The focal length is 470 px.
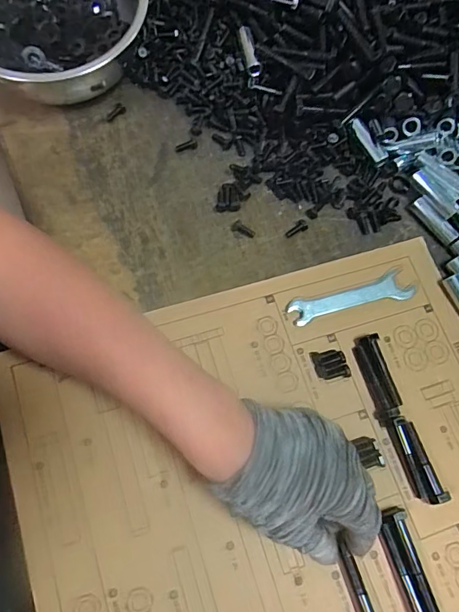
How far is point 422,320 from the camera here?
1.261 feet

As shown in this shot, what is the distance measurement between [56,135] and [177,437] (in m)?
0.286

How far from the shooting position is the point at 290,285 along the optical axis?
386mm

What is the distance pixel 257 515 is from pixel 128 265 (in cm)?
21.7

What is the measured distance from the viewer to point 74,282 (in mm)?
278

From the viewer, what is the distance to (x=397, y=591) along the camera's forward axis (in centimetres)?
32.0

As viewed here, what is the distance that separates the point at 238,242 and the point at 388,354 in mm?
154

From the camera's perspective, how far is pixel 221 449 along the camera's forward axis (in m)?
0.285

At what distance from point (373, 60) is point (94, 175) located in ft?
0.841

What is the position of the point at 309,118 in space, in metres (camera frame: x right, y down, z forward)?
(0.070, -0.165, 0.408)

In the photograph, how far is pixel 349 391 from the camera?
0.363 metres

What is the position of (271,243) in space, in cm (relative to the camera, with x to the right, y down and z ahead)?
(3.6, -5.4, 40.1)

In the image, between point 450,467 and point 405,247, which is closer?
point 450,467

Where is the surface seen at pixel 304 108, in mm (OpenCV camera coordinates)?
(65, -172, 403)

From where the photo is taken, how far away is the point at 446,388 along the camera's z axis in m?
0.368

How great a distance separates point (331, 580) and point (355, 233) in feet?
0.885

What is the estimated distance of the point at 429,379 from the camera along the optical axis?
1.215 feet

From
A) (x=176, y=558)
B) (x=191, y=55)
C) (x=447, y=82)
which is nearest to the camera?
(x=176, y=558)

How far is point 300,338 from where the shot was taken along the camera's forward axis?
375mm

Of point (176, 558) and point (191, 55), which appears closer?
point (176, 558)

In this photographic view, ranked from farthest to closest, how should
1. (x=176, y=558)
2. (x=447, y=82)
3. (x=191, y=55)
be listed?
(x=191, y=55) > (x=447, y=82) > (x=176, y=558)

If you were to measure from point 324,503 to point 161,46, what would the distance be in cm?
39.4
